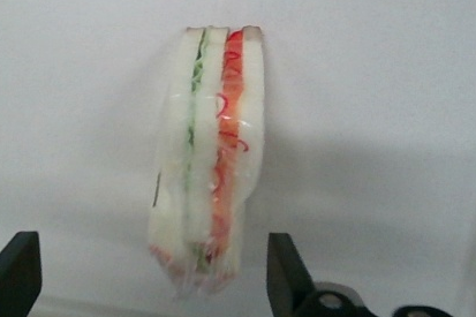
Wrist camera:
Robot: what's my move to the tray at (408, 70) in my own frame, on all axes?
[A] right: 14.6 centimeters; down: 5.2 centimeters; forward: 11.7 centimeters
[B] left: 14.6 centimeters; up: 5.2 centimeters; forward: 11.7 centimeters
[C] right: 14.6 centimeters; up: 5.2 centimeters; forward: 11.7 centimeters
[D] left: 14.6 centimeters; down: 5.2 centimeters; forward: 11.7 centimeters
Answer:
C
